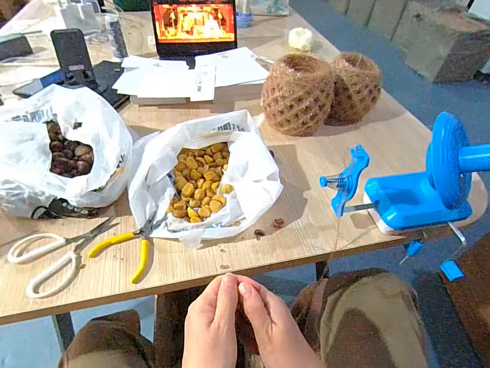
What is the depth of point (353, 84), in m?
0.622
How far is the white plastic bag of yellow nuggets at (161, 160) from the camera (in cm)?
48.0
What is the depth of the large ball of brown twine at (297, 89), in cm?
63.3
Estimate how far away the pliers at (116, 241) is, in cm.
43.7
